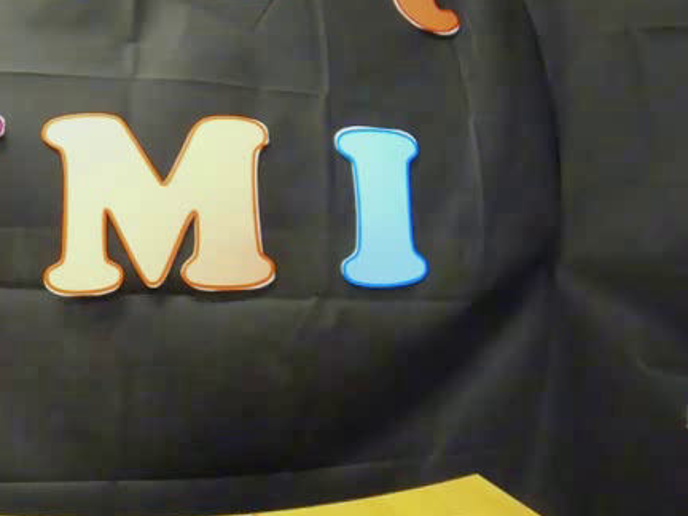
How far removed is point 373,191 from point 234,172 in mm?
229

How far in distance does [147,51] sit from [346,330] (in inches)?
22.93

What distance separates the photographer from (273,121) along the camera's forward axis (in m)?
0.761

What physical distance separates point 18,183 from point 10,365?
0.998ft

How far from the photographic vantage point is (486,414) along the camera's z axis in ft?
3.172

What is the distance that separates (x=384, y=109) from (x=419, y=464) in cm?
72.7

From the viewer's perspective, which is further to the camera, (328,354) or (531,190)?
(531,190)

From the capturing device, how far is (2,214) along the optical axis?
1.879 ft

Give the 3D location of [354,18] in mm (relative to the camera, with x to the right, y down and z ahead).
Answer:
(65, -488, 851)

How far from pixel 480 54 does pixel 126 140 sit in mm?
752

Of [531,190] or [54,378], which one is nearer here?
[54,378]

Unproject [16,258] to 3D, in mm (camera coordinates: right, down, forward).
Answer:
(-443, -2, 586)

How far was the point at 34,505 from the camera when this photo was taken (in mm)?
600

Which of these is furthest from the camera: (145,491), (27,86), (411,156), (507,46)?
(507,46)

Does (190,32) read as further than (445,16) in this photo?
No

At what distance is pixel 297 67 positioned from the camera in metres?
0.787

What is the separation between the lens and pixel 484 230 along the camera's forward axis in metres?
0.927

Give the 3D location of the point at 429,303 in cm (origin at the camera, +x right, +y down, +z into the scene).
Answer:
(15.4, 8.5, 88.4)

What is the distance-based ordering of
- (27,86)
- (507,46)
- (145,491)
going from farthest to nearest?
1. (507,46)
2. (145,491)
3. (27,86)

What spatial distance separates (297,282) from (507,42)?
30.95 inches

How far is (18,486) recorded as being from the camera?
0.589 m

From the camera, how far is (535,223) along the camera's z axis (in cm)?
99.1

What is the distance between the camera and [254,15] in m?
0.763
